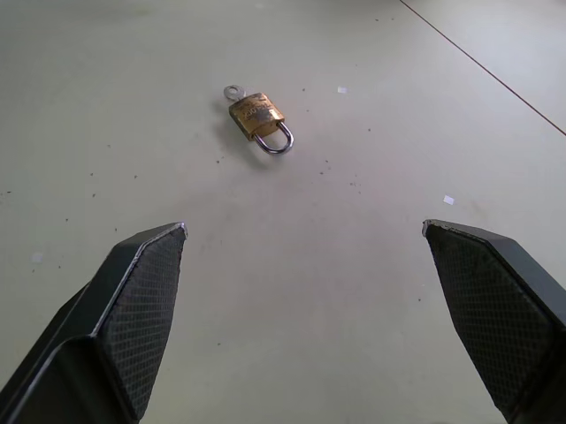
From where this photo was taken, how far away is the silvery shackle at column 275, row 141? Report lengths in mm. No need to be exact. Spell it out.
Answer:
two hundred millimetres
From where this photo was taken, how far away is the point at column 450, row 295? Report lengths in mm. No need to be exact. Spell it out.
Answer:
eighty-eight millimetres
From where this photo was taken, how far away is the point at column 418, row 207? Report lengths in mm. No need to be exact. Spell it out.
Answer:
one hundred eighty-four millimetres
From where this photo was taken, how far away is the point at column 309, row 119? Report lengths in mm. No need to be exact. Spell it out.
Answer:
two hundred ten millimetres
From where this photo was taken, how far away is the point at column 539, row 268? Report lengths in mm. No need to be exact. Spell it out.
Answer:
sixty-seven millimetres
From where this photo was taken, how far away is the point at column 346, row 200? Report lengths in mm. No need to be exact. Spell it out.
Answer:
one hundred eighty-four millimetres
